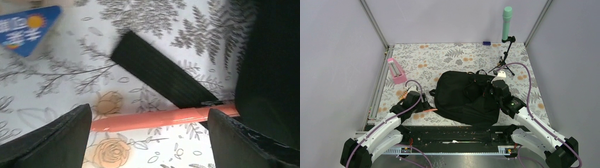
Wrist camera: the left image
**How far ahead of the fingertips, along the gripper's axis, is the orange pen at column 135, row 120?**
The orange pen at column 135, row 120 lies ahead of the gripper tips, along the gripper axis, by 1.5 centimeters.

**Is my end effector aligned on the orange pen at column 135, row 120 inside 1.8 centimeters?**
no

